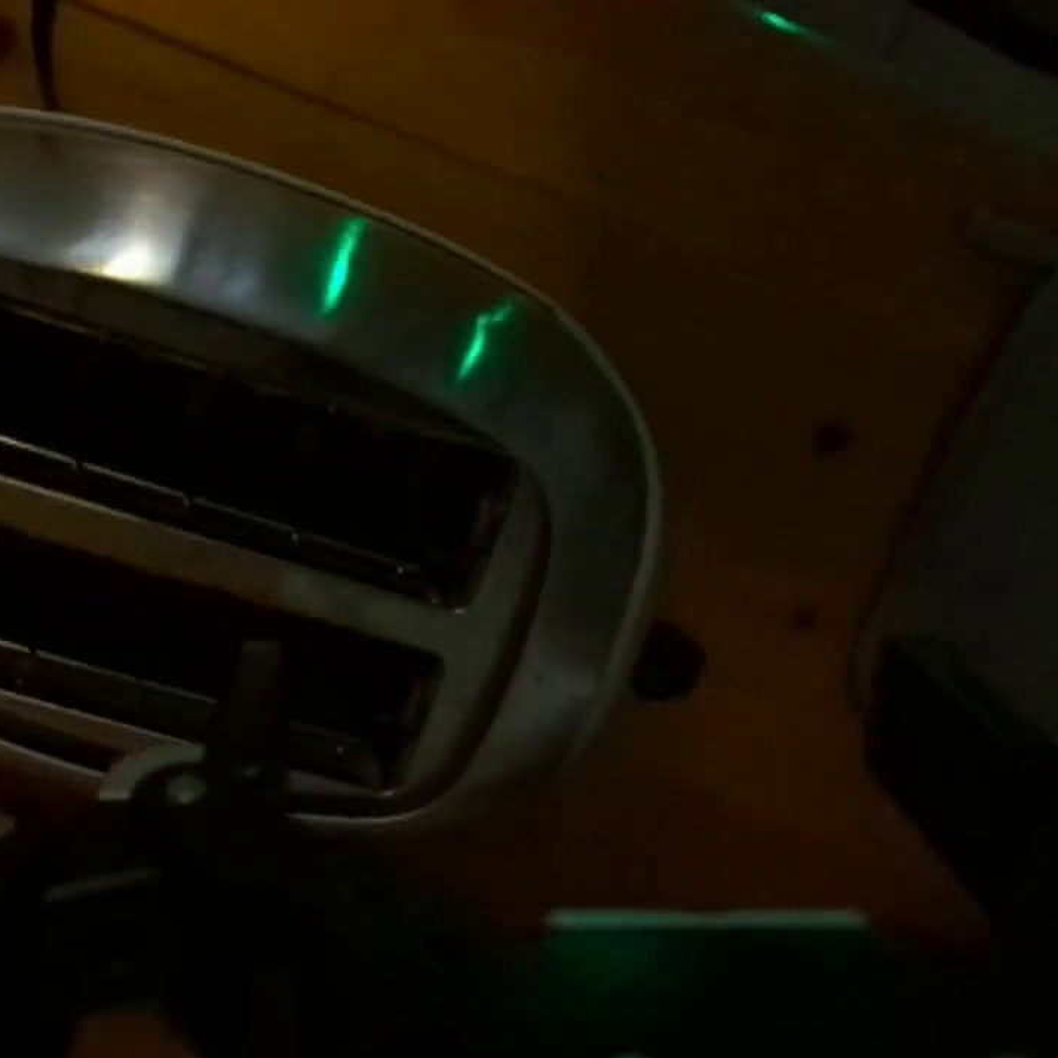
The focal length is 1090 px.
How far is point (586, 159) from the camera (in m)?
0.391
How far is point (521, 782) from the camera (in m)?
0.275
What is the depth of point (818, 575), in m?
0.442
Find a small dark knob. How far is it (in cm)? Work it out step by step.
Location: (668, 664)
Edge pixels: (656, 701), (683, 629)
Size in pixels = sqrt((683 - 656)^2 + (701 - 629)^2) = 77 px
Actual size ≈ 2.1 cm
Depth = focal length * actual size / size in pixels = 1090 * 2.1 / 77 = 29.7 cm
